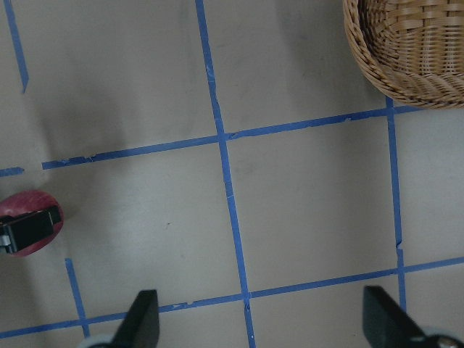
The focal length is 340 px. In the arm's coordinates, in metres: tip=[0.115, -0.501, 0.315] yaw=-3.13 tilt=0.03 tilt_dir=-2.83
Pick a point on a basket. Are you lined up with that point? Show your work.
Basket: pixel (407, 43)
Going straight down, the gripper lands at: (235, 192)
Gap right in the image: about 0.227 m
Gap up in the image: about 0.193 m
Image right, in the arm's axes = (cos(yaw), sin(yaw)) = (cos(-3.13), sin(-3.13)) = (-1.000, -0.012)
Image up, in the arm's axes = (-sin(yaw), cos(yaw)) = (0.012, -1.000)
Move = gap right * image right + gap up * image up = 0.227 * (-1.000, -0.012) + 0.193 * (0.012, -1.000) = (-0.225, -0.196) m
New position = tip + move = (0.115, -0.501) + (-0.225, -0.196) = (-0.110, -0.697) m
Length of the move = sqrt((-0.225)^2 + (-0.196)^2) = 0.298 m
Lined up (within 0.02 m)? 0.298 >= 0.02, so no
